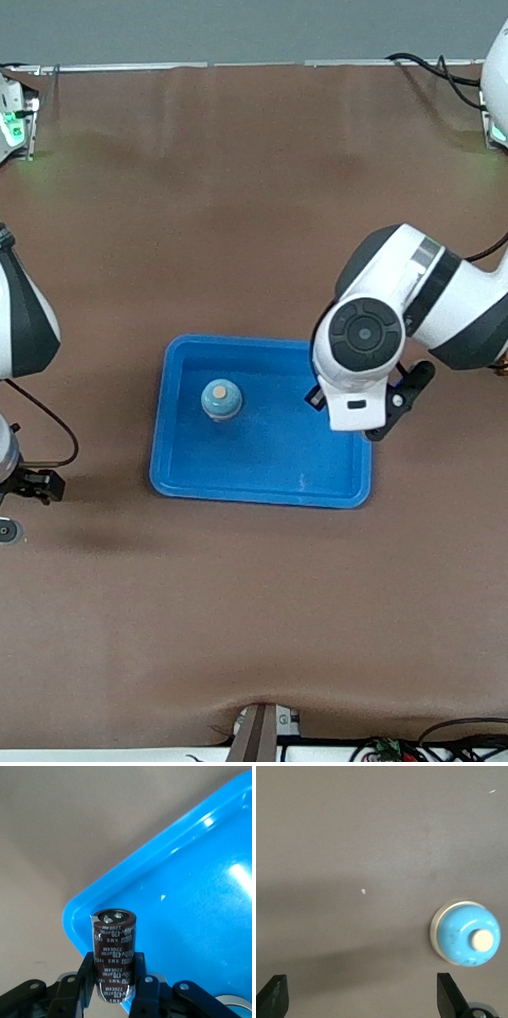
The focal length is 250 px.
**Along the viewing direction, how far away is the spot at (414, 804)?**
25.3 cm

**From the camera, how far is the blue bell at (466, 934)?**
22.9 cm

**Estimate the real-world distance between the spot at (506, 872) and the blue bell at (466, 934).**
8.9 cm

